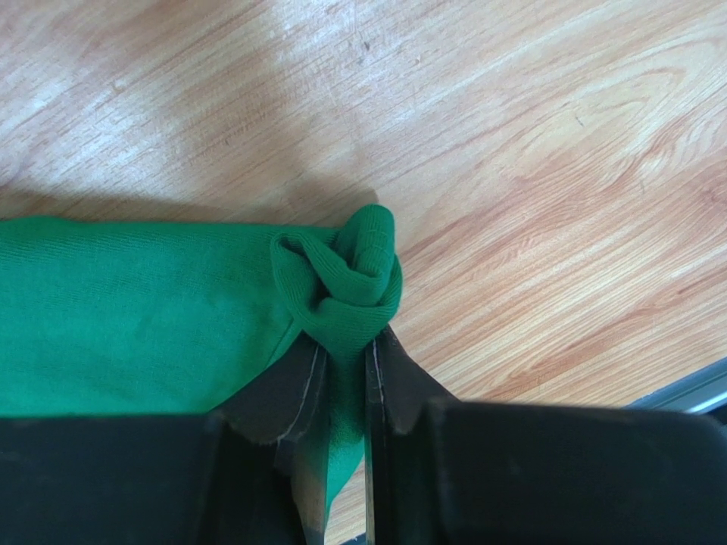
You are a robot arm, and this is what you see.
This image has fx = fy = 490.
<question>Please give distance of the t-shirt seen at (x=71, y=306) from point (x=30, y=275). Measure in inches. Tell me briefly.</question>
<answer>The segment joining the t-shirt seen at (x=71, y=306) and point (x=30, y=275) has a length of 0.6 in.</answer>
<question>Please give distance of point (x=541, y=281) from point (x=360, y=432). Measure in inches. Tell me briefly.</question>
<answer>The segment joining point (x=541, y=281) and point (x=360, y=432) has a length of 3.7 in.</answer>
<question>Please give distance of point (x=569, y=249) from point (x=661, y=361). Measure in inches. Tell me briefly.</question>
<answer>The segment joining point (x=569, y=249) and point (x=661, y=361) has a length of 4.3 in.</answer>
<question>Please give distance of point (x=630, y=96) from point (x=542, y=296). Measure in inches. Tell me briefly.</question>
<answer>The segment joining point (x=630, y=96) and point (x=542, y=296) has a length of 3.0 in.</answer>
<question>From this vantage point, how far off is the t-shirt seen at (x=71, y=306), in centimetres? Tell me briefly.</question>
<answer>The z-distance from the camera to the t-shirt seen at (x=71, y=306) is 13.5 cm.</answer>
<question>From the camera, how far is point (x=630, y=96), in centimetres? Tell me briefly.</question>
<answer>The distance from the camera to point (x=630, y=96) is 14.3 cm.</answer>
